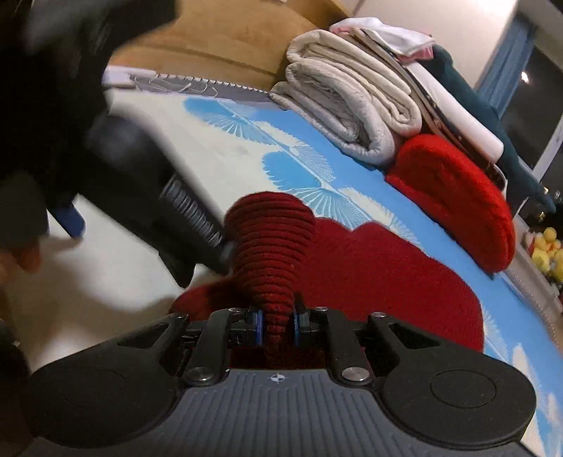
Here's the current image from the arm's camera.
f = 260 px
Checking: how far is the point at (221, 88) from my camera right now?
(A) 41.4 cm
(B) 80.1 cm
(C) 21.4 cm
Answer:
(B)
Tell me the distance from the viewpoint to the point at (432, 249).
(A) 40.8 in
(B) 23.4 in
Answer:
(B)
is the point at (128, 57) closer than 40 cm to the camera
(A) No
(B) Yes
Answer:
(A)
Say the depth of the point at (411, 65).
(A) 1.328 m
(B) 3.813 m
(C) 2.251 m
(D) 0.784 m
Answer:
(D)
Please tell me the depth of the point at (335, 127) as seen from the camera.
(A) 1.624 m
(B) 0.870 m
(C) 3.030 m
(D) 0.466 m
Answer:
(B)
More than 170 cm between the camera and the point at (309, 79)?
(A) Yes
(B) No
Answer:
(B)
